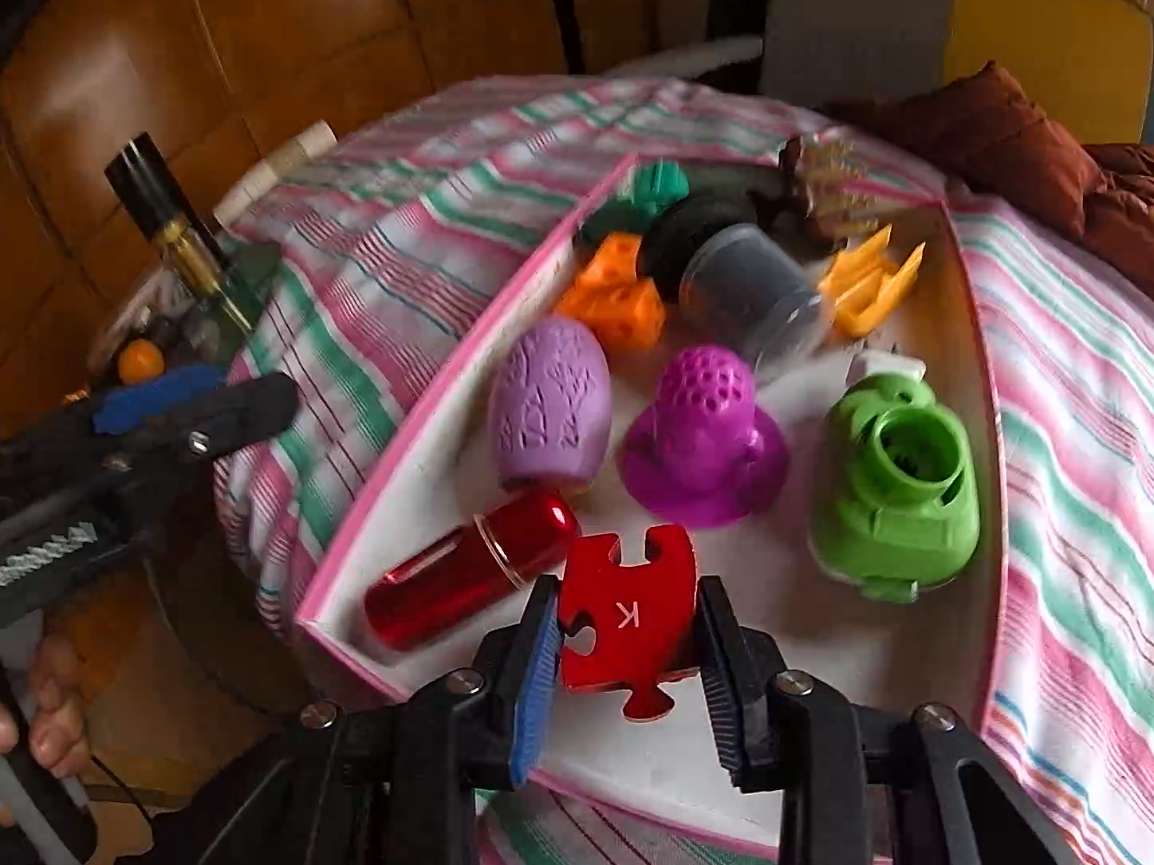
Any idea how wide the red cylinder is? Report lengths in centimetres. ~2cm
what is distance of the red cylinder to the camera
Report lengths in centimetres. ~13cm
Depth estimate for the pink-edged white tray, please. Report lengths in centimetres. ~12cm
